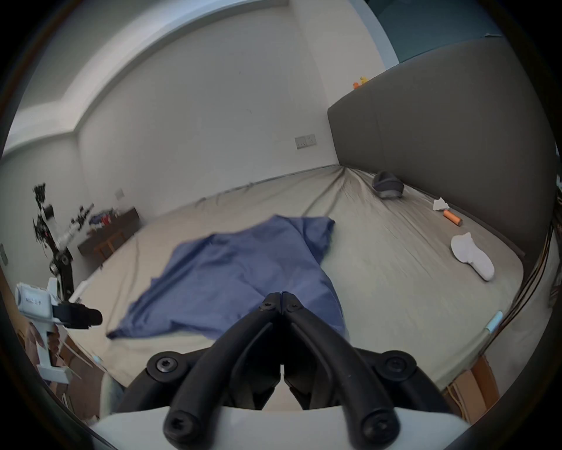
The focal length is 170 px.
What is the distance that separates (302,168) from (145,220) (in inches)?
73.52

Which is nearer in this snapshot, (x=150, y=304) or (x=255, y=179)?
(x=150, y=304)

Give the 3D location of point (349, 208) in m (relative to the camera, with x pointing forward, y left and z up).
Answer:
(0.541, -0.236, 0.058)

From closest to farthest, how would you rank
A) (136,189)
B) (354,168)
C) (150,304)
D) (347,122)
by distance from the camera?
(150,304), (347,122), (354,168), (136,189)

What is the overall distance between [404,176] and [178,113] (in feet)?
5.838

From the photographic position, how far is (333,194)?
694mm

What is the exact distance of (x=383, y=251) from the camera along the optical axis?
0.319 meters

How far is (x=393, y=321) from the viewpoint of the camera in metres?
0.185

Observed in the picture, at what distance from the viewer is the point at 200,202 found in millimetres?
1380

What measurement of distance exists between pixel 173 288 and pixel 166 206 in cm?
150.8

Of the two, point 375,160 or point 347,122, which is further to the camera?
point 347,122

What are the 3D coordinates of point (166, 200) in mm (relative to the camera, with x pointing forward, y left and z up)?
(1478, 1202, 259)

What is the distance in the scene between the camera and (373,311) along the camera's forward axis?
21.4 centimetres

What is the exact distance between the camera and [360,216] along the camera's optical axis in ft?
1.556

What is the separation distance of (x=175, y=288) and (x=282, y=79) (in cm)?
159.3

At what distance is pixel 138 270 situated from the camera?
0.531 meters

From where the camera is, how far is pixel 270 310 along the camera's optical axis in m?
0.084

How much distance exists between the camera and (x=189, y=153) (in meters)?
1.299

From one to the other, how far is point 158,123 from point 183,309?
173.8cm

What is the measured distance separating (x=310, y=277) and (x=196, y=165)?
150.5 cm

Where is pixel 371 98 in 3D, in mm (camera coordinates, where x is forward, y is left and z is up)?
(544, -414, 582)

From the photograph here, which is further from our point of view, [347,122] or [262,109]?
[262,109]

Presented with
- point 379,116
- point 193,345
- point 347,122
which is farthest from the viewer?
point 347,122
